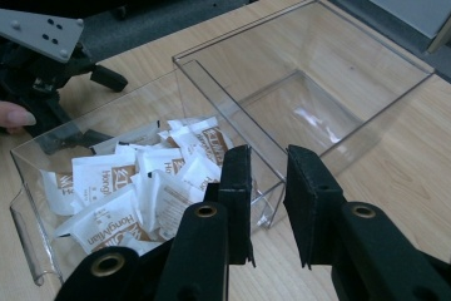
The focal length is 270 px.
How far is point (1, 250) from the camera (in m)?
0.26
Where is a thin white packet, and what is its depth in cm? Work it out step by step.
Location: (104, 172)
Opposite edges: (75, 181), (129, 177)
Size in pixels = √((129 - 75)² + (181 - 177)²) = 54 px
Real size ≈ 4.2 cm
Distance = focal length × real size / size in pixels = 270 × 4.2 / 54 = 21.0 cm
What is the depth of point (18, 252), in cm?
25.8
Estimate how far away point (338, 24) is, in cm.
30.6
